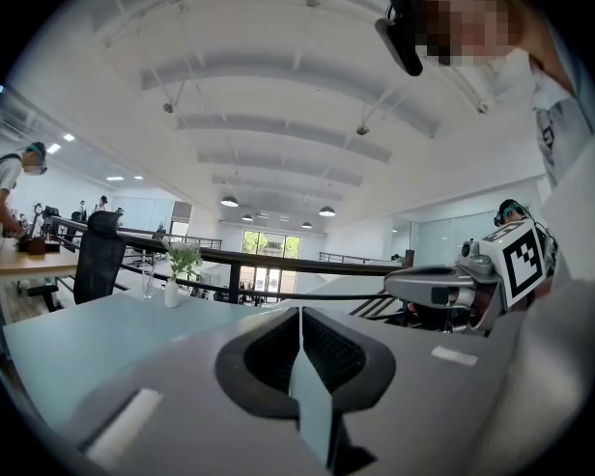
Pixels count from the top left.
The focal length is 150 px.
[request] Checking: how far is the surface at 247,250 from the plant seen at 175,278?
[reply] 5.76 meters.
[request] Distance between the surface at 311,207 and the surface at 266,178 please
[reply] 2.25 meters.
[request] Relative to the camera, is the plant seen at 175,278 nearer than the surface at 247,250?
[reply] Yes.
